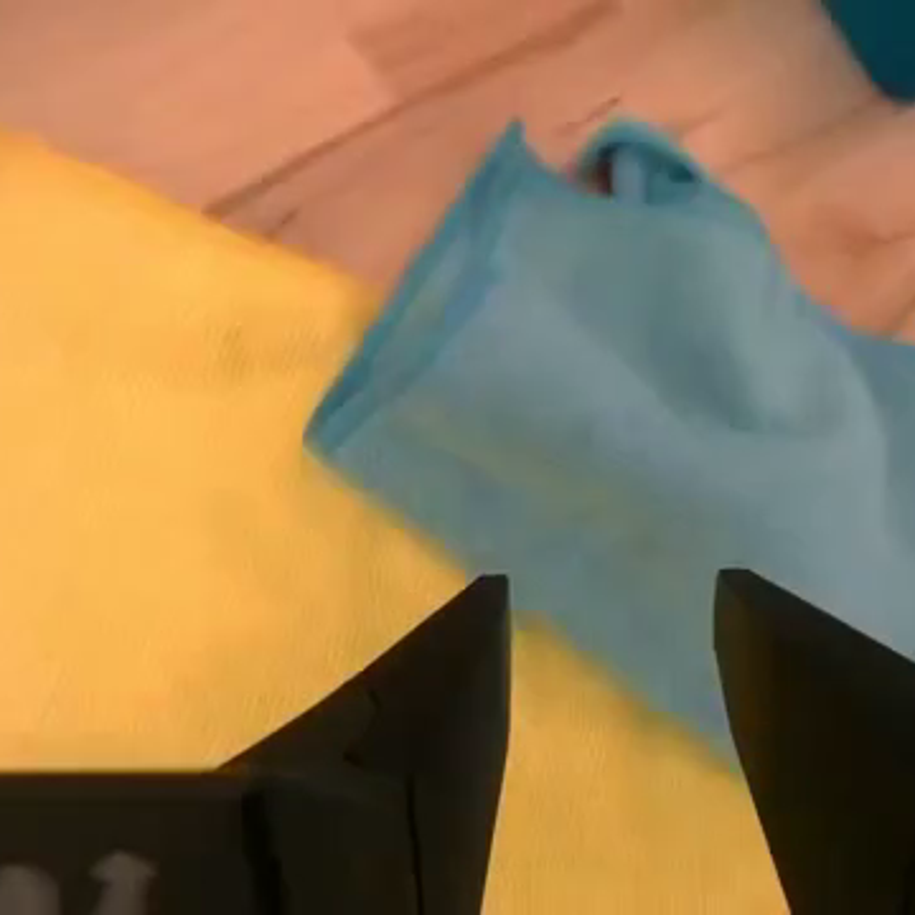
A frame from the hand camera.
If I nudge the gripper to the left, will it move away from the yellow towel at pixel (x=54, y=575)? no
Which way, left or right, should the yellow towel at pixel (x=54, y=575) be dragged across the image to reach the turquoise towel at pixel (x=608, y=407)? right
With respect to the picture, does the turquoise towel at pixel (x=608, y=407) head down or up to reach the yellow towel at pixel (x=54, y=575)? down
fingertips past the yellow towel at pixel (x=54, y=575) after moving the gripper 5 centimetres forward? no
